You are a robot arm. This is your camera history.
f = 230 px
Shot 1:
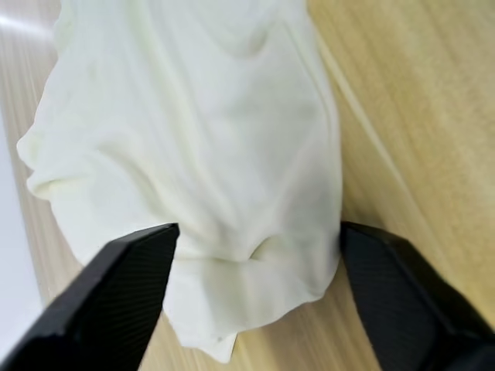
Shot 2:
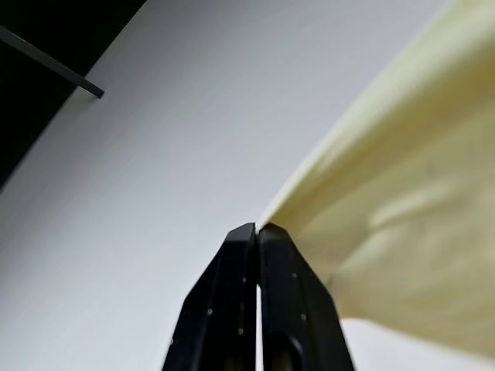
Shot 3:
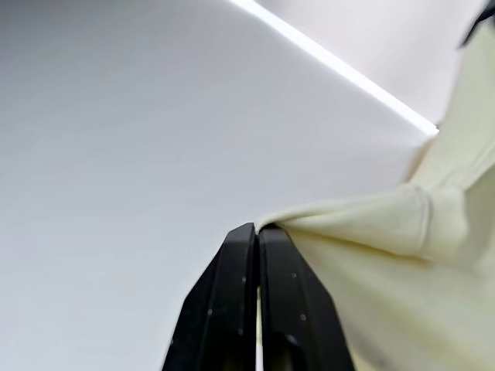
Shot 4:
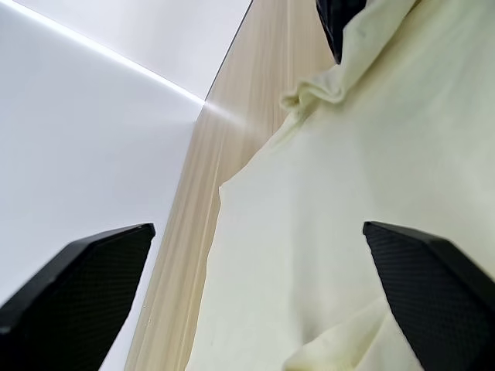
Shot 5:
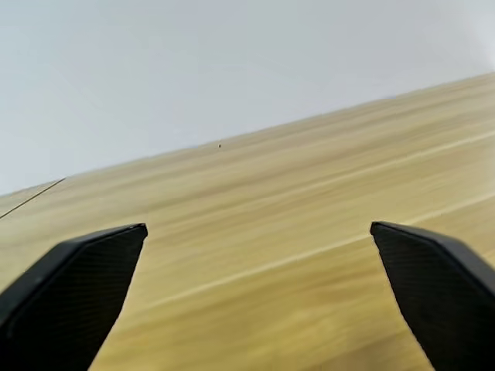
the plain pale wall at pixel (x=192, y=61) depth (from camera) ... 0.48 m.
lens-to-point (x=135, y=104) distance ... 0.49 m.
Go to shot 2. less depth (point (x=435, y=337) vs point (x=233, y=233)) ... Point (x=233, y=233).
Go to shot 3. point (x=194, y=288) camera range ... 0.06 m.
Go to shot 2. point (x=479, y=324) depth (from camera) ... 0.15 m.
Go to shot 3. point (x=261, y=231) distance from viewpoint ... 0.09 m.
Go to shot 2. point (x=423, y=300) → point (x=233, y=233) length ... 0.16 m.
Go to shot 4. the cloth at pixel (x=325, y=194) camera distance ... 0.19 m.
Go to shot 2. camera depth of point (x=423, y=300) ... 0.16 m.
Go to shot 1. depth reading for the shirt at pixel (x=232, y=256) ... 0.11 m.
